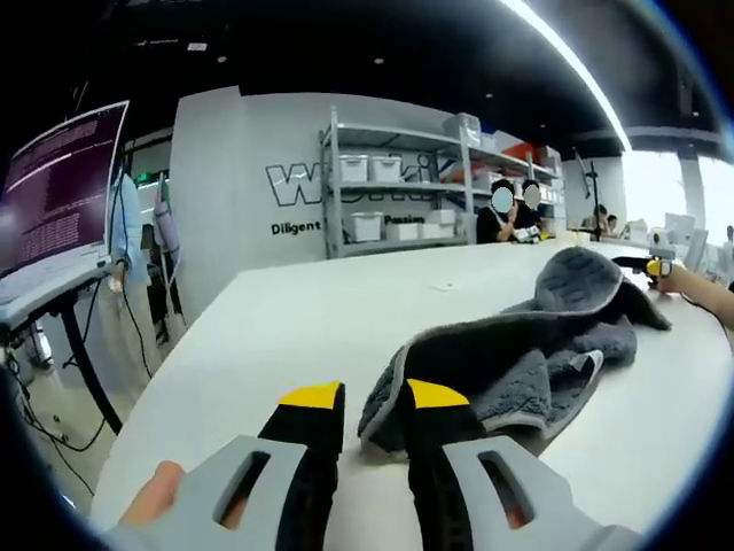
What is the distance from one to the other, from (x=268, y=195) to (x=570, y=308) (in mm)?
2619

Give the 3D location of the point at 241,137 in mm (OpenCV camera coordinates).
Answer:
(-1365, -1452, 1985)

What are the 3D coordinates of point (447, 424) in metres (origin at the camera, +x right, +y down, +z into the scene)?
(0.027, 0.052, 0.071)

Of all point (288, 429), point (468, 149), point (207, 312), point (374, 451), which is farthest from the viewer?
point (468, 149)

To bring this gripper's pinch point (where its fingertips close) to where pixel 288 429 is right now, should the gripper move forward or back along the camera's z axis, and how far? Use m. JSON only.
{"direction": "back", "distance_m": 0.056}

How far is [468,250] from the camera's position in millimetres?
1018

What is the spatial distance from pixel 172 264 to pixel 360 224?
1.897 meters

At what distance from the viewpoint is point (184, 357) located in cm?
22.4

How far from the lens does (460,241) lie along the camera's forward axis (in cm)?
251.1

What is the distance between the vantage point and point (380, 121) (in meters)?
2.596

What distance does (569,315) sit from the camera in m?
0.153

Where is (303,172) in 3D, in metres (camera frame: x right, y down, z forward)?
(-0.737, -1.112, 2.398)

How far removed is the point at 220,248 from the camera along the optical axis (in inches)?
82.23

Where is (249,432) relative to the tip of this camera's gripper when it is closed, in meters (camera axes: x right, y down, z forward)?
(-0.084, 0.061, 0.007)

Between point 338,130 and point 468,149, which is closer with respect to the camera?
point 338,130

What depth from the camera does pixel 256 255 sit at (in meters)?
2.352

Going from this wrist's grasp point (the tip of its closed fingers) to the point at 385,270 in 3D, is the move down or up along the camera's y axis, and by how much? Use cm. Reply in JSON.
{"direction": "up", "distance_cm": 6.6}

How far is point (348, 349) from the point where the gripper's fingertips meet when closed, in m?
0.138

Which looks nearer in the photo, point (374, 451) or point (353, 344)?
point (374, 451)

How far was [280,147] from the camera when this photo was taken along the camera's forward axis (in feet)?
7.333

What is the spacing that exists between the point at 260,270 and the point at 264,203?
1.731 meters

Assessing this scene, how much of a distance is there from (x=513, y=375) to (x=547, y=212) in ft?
17.273

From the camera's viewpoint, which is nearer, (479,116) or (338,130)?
(338,130)

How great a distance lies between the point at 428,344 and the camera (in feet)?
0.467

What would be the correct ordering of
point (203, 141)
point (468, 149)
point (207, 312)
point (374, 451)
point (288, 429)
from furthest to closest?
point (468, 149), point (203, 141), point (207, 312), point (374, 451), point (288, 429)

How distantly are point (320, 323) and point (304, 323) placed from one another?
0.080 feet

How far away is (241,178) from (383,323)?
2.511 m
